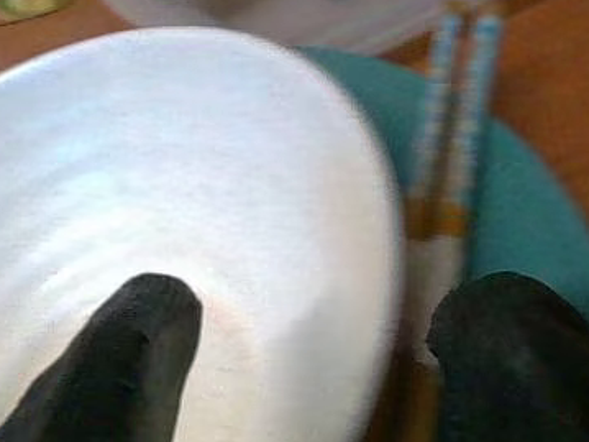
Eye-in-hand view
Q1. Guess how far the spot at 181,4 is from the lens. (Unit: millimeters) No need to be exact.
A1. 307 mm

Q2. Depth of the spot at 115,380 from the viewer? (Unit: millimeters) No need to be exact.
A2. 71 mm

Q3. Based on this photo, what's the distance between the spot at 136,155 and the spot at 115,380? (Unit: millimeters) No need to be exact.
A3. 126 mm

